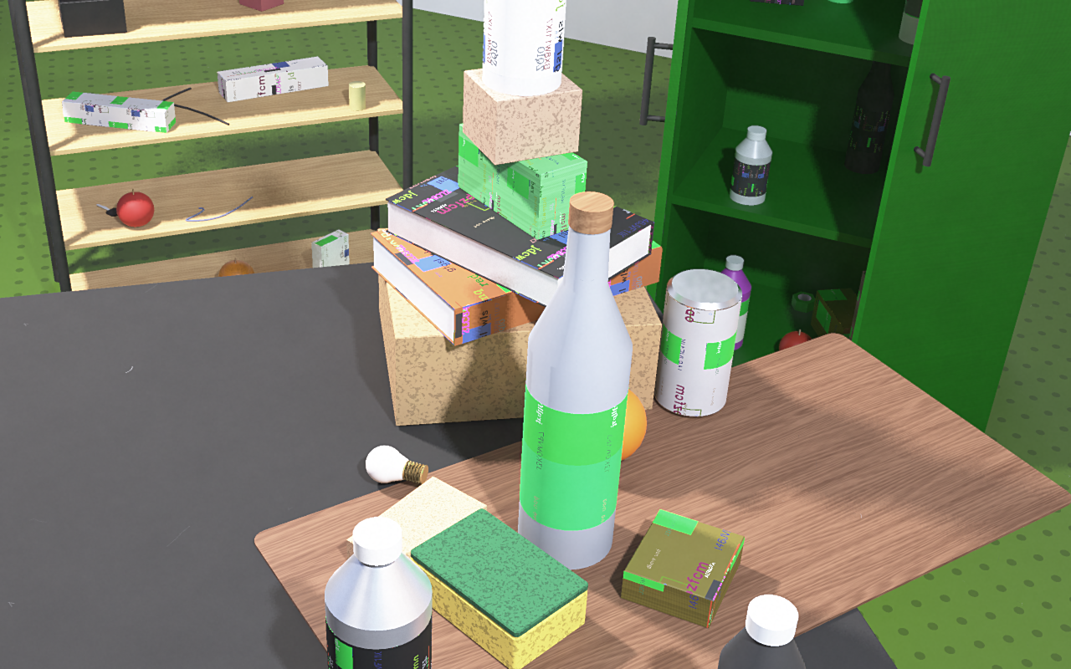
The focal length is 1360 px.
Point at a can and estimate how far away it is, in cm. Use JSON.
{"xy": [697, 342], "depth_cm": 118.4}
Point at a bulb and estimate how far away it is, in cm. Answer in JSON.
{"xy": [394, 467], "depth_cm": 111.8}
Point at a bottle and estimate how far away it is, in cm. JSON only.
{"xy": [576, 400], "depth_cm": 96.9}
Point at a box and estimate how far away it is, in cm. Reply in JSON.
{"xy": [520, 120], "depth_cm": 112.6}
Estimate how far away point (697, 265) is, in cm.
258.9
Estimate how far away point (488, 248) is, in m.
1.15
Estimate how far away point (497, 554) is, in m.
1.01
